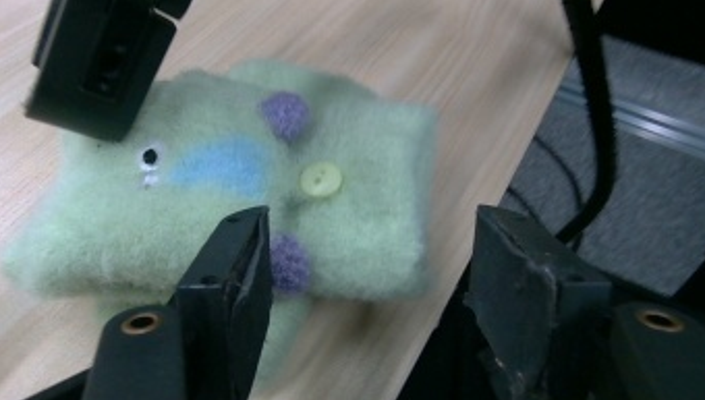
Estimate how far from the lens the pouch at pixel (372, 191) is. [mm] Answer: About 132 mm from the camera.
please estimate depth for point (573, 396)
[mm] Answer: It's about 73 mm away.
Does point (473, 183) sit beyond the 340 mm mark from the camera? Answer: no
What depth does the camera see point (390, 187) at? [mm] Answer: 133 mm or so.
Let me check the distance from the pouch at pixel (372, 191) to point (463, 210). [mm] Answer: The distance is about 45 mm.
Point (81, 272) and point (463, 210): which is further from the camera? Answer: Point (463, 210), it's more distant.
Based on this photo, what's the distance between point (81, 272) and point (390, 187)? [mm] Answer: 84 mm or so.
